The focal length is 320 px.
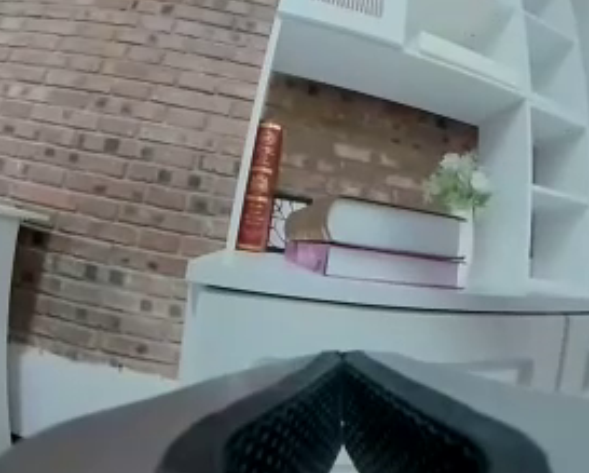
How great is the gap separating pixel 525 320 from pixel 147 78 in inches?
41.98

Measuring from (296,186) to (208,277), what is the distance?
71.9 centimetres

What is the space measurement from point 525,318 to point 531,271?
90.2 cm

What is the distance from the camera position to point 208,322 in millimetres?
252

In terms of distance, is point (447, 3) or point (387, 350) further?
point (447, 3)

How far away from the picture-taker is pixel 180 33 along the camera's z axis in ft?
2.935

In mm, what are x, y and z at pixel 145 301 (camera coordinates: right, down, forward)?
(-413, 184, 886)

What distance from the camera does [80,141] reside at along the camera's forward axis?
2.815ft

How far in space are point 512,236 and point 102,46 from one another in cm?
134.2

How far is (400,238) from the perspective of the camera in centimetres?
31.1

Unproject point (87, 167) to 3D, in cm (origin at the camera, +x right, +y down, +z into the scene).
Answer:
(-60.1, -18.4, 86.1)

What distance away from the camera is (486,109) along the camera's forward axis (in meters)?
0.837

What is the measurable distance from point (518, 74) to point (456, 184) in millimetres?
392

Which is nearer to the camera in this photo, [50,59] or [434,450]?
[434,450]

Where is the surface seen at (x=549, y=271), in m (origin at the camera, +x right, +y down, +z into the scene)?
(0.840, 0.139, 0.903)

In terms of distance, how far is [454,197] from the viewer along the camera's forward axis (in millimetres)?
763

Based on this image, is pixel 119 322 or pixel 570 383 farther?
pixel 119 322

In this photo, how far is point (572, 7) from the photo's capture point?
1.034 metres

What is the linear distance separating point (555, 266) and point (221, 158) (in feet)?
3.649

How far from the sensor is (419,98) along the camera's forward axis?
0.871 metres

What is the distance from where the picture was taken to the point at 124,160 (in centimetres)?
87.7

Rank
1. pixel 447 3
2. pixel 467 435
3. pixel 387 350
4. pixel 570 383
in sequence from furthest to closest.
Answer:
pixel 447 3, pixel 570 383, pixel 387 350, pixel 467 435

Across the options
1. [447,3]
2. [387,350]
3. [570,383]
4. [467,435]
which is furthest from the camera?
[447,3]
